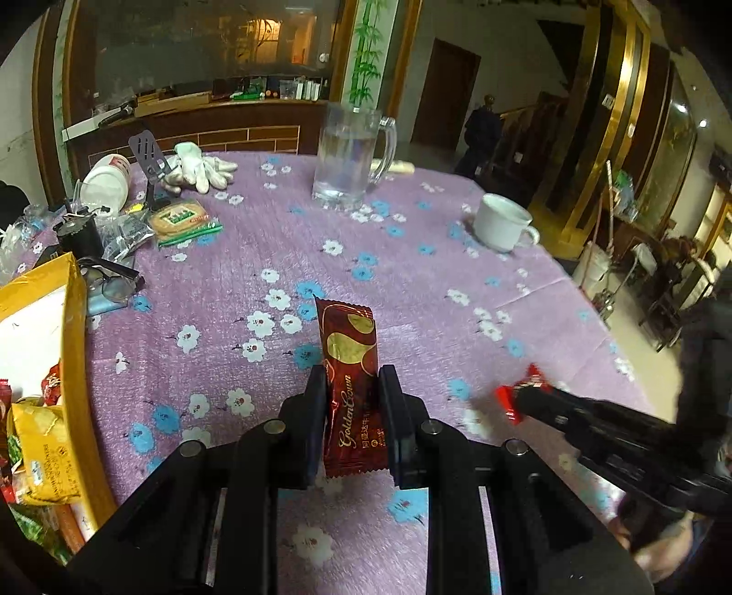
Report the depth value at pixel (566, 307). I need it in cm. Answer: Depth: 31.5 centimeters.
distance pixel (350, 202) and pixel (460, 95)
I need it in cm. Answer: That's roughly 483.6 centimeters.
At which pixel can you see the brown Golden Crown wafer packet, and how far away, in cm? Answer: (350, 366), 11.8 centimeters
